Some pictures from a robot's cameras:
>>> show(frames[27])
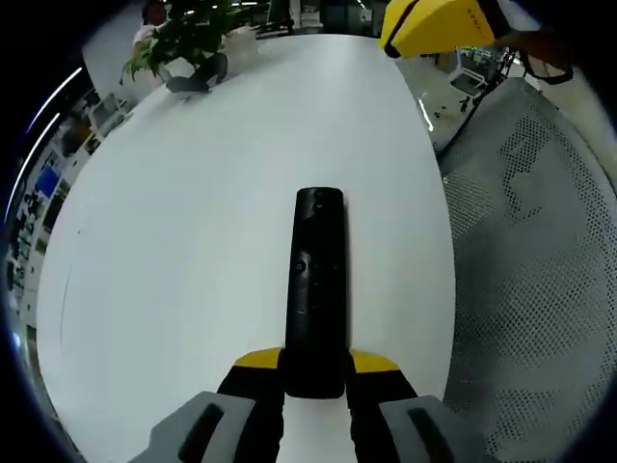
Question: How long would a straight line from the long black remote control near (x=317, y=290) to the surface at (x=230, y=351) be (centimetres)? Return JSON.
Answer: {"estimate_cm": 8.1}

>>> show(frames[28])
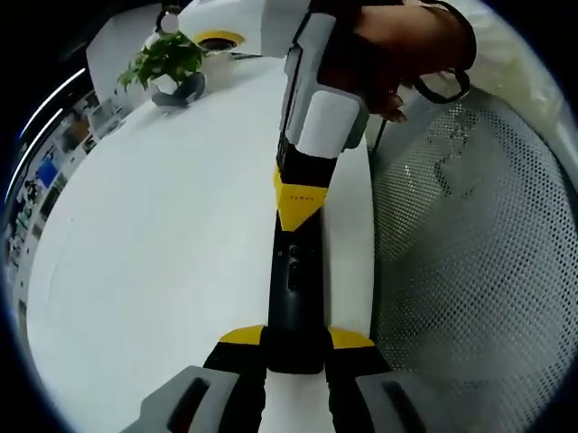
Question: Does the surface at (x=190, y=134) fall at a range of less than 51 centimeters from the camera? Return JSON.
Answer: {"estimate": true}

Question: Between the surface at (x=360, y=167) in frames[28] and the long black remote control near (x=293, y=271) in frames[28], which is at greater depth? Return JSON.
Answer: {"estimate": "surface at (x=360, y=167) in frames[28]"}

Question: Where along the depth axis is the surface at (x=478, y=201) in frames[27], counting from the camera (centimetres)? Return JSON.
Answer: {"estimate_cm": 14.8}

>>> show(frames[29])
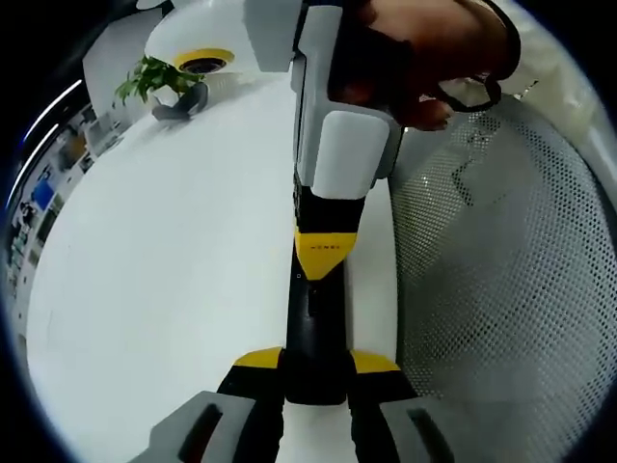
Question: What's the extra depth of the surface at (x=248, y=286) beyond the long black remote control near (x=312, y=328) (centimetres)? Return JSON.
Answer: {"estimate_cm": 2.7}

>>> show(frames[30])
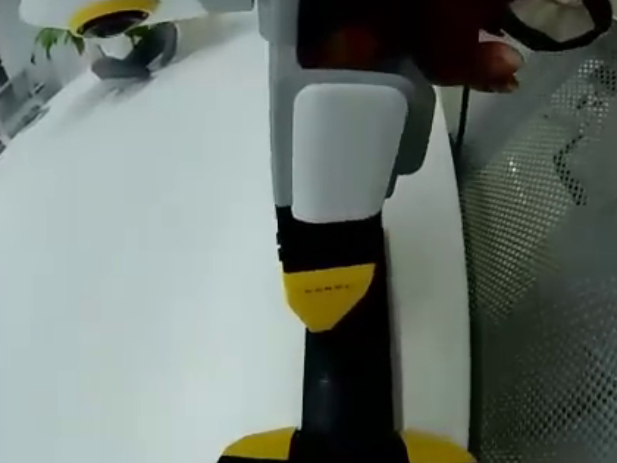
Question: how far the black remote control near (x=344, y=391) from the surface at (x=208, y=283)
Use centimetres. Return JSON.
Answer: {"estimate_cm": 10.0}

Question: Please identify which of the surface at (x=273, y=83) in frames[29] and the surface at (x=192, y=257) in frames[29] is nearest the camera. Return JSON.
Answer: {"estimate": "surface at (x=192, y=257) in frames[29]"}

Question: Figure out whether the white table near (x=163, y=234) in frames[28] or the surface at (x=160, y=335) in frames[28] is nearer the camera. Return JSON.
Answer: {"estimate": "surface at (x=160, y=335) in frames[28]"}

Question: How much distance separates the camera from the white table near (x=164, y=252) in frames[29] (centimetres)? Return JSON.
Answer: {"estimate_cm": 16.4}

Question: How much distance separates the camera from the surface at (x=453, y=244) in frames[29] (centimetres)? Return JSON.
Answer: {"estimate_cm": 13.6}

